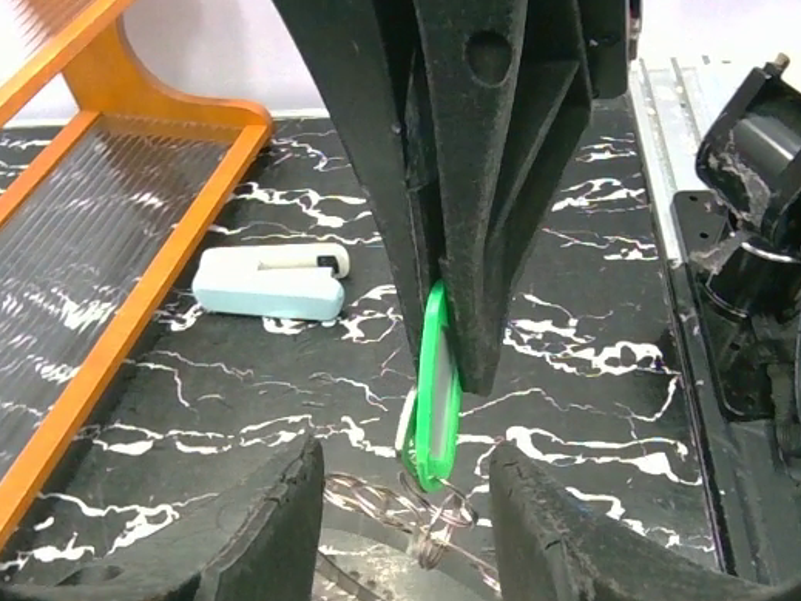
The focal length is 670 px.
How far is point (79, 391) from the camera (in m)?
0.415
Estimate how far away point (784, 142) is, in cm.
33.4
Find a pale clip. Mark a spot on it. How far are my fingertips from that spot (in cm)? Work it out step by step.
Where the fingertips would meet: pixel (403, 447), depth ≈ 14.9 cm
Pale clip: pixel (270, 283), depth ≈ 45.3 cm
Ahead = object depth - fingertip depth = 45.3 - 14.9 = 30.4 cm
Right of the fingertips ≈ -9.5 cm
Down from the fingertips ≈ -7.5 cm
Distance = sqrt(ahead^2 + right^2 + down^2) = sqrt(30.4^2 + (-9.5)^2 + (-7.5)^2) = 32.7 cm
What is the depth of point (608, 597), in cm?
6.0
